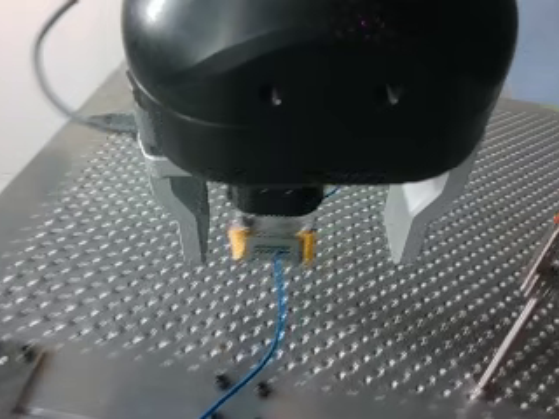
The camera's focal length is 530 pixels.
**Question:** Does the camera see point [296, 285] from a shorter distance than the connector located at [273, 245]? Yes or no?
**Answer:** No.

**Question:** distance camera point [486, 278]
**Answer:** About 52.6 cm.

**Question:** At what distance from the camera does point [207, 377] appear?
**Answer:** About 38.2 cm.

